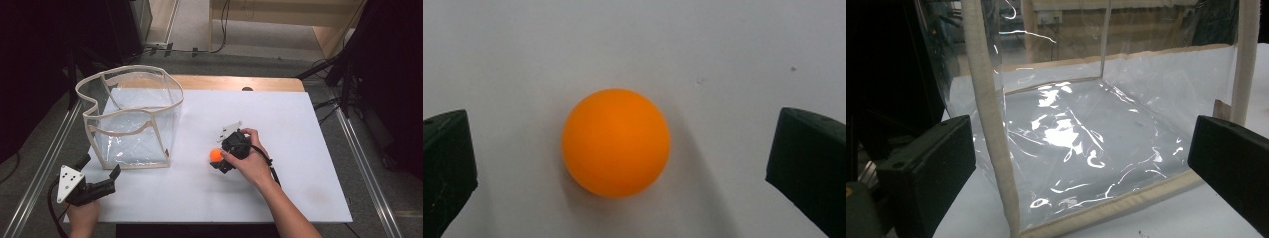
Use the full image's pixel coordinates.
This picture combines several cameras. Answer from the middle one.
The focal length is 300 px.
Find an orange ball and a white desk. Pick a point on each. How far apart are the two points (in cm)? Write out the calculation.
Orange ball: pixel (617, 142), depth ≈ 10.0 cm
White desk: pixel (598, 22), depth ≈ 15.2 cm
Difference across the image ≈ 5.8 cm
Depth difference = 15.2 − 10.0 = 5.2 cm
Straight-line distance = √(difference across the image² + depth difference²) = √(5.8² + 5.2²) = 7.8 cm
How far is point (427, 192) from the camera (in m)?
0.07
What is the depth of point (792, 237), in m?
0.12
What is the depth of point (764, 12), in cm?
15.5
